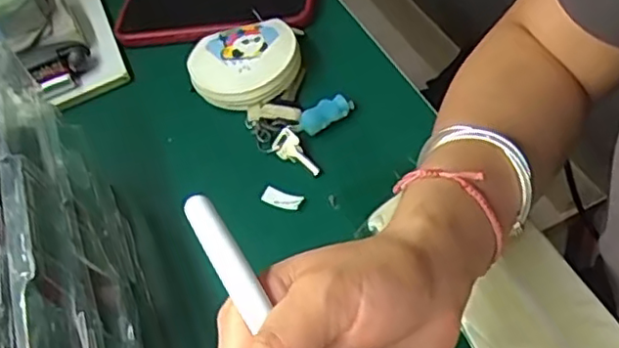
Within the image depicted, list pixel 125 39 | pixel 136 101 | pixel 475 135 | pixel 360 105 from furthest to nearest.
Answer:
pixel 125 39 > pixel 136 101 > pixel 360 105 > pixel 475 135

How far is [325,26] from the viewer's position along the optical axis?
508 mm

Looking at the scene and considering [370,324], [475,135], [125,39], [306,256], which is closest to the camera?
[370,324]

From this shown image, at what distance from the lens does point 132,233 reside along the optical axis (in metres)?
0.426

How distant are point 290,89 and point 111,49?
0.174 meters

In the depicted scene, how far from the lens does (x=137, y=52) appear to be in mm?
539

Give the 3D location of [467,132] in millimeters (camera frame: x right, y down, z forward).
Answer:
(78, -20, 318)

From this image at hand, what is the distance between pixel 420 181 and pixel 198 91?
0.234 meters

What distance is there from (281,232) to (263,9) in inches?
12.59

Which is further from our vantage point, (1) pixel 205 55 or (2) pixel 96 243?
(1) pixel 205 55

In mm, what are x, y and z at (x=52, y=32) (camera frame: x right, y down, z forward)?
(-205, -112, 517)

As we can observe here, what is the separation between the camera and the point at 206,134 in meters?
0.457

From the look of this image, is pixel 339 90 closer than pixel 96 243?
No

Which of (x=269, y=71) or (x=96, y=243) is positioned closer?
(x=96, y=243)

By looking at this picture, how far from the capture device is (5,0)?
1.619 ft

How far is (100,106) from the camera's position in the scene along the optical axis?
0.493 m

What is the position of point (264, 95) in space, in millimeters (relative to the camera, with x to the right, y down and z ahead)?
(-32, -55, 454)

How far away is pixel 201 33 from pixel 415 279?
0.343m

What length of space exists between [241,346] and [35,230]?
125 mm

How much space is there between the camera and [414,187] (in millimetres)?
291

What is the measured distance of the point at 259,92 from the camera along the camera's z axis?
1.485 feet

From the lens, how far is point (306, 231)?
39.6 cm

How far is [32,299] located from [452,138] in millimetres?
205
